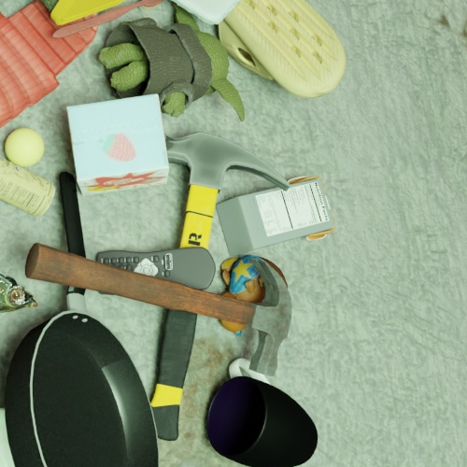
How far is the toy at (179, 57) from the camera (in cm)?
95.7
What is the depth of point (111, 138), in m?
0.84
